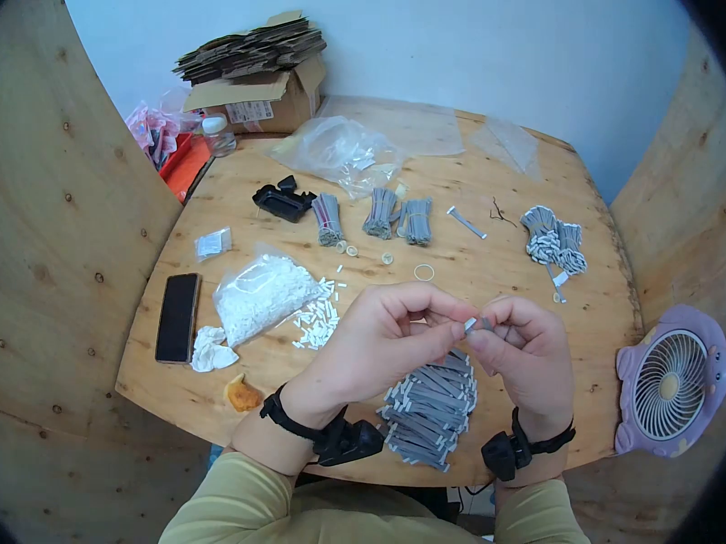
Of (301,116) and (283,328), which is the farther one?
(301,116)

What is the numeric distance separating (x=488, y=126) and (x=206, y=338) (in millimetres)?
869

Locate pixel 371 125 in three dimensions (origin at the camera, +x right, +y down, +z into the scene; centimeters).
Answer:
(2.9, -38.6, 66.8)

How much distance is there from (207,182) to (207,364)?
43.0 centimetres

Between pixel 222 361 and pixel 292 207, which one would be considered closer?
pixel 222 361

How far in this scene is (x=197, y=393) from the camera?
1.154 ft

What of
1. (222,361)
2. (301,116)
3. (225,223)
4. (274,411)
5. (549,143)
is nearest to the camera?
(274,411)

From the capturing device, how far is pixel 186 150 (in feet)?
1.97

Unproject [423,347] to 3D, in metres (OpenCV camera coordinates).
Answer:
(0.038, 0.047, 0.166)

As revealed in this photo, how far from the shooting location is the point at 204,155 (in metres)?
0.61

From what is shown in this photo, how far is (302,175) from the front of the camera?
55.1cm

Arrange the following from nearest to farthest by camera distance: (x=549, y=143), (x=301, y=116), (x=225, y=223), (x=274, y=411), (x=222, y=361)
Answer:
(x=274, y=411), (x=222, y=361), (x=225, y=223), (x=301, y=116), (x=549, y=143)

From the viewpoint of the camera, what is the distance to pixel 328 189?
540 millimetres

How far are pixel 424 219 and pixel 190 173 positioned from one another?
1.858ft

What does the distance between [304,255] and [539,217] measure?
0.46m

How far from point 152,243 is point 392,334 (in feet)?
1.78

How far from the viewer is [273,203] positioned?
1.683 ft

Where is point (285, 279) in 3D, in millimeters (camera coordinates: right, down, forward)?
(-114, 12, 405)

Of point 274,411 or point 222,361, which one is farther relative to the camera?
point 222,361

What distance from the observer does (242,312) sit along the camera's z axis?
374 millimetres

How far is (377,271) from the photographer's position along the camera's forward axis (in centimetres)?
45.4

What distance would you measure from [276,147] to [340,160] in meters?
0.19

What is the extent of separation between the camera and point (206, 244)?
0.46 m
